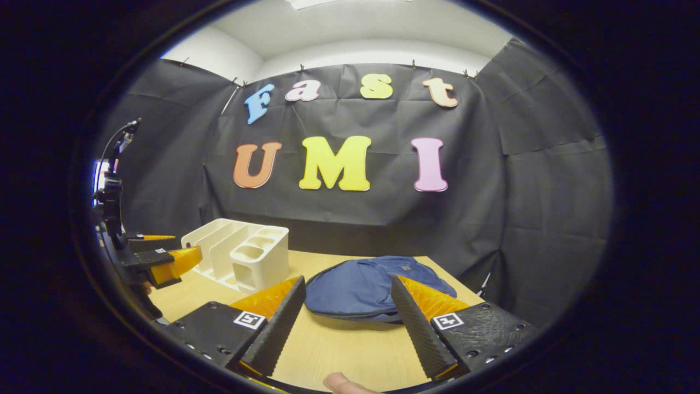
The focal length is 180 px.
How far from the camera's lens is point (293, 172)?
2.852 ft

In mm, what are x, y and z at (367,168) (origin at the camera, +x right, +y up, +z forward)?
(77, 187, 837)

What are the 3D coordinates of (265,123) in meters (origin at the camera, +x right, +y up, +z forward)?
(-0.532, 0.548, 0.886)

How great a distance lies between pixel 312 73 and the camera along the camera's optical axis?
890 mm

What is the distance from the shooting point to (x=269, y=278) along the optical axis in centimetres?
40.5

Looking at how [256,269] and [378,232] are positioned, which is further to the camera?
[378,232]

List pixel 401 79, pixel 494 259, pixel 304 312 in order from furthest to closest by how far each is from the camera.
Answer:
pixel 401 79, pixel 494 259, pixel 304 312

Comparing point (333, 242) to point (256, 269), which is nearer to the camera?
point (256, 269)

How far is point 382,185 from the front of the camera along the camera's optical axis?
825mm

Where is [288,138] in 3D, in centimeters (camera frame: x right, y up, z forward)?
(-35.4, 40.4, 88.0)

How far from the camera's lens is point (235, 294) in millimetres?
350

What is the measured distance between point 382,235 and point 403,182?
1.009 feet

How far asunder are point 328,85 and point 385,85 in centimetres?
36.3

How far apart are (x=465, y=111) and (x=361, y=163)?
74.4 cm

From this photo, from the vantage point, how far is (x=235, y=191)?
0.865 m

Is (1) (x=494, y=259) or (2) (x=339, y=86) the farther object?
(2) (x=339, y=86)

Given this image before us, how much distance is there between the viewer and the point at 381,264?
19.93 inches

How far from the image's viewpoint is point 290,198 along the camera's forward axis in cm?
85.9

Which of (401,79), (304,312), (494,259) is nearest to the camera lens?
(304,312)

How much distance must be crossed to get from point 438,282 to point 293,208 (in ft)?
2.415

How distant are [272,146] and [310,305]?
0.916m

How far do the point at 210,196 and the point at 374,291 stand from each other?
114.9 cm

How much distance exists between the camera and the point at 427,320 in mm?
63
